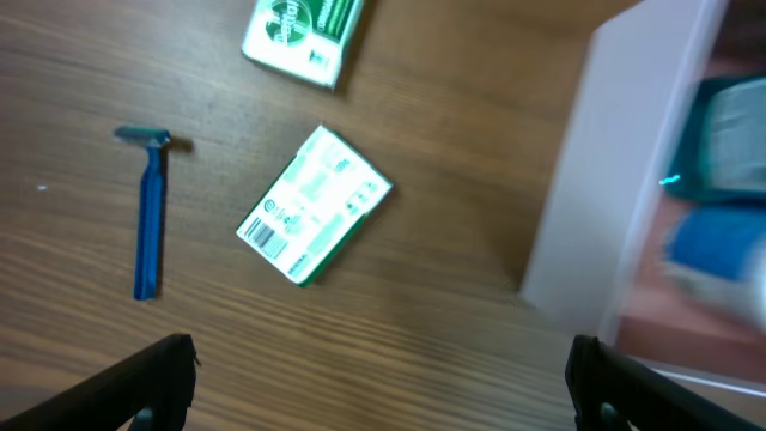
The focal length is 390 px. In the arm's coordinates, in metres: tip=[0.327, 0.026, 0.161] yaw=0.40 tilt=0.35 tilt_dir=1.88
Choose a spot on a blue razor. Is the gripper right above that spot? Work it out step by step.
Blue razor: pixel (147, 228)
Going straight down, the gripper lands at: (373, 238)
Offset right in the image: about -0.147 m
Offset up in the image: about 0.008 m
Image right, in the arm's axes = (cos(yaw), sin(yaw)) = (cos(0.40), sin(0.40)) = (0.921, 0.389)
Image up, in the arm's axes = (-sin(yaw), cos(yaw)) = (-0.389, 0.921)
Move = offset right * image right + offset up * image up = -0.147 * (0.921, 0.389) + 0.008 * (-0.389, 0.921) = (-0.138, -0.050) m
Goal = tip + move = (0.327, 0.026) + (-0.138, -0.050) = (0.189, -0.024) m
Length of the move = sqrt((-0.138)^2 + (-0.050)^2) = 0.147 m
Lined up (within 0.02 m)? 0.147 >= 0.02, so no
